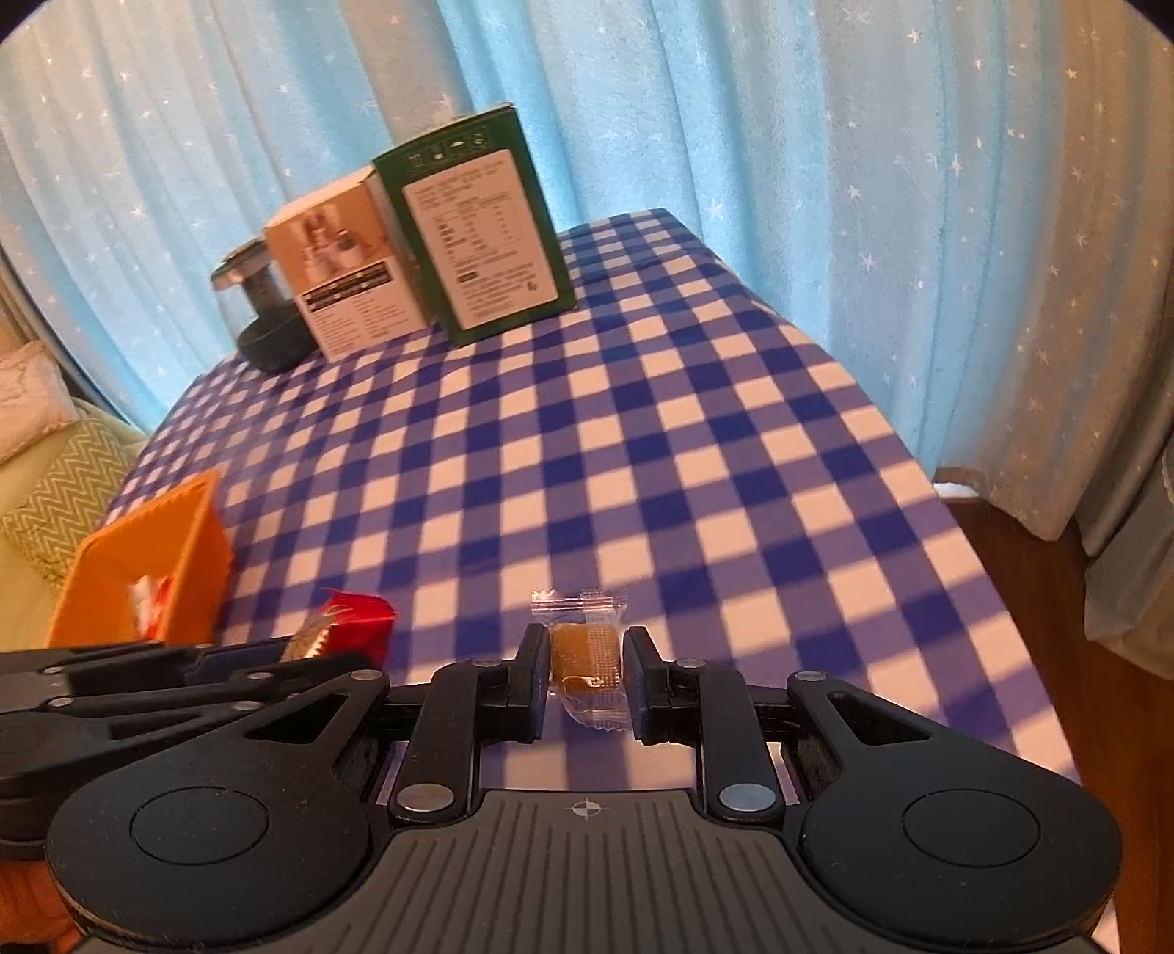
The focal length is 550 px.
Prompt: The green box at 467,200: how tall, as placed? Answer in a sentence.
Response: Its top is 19cm up.

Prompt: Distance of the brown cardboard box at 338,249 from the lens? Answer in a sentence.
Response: I'd say 48cm.

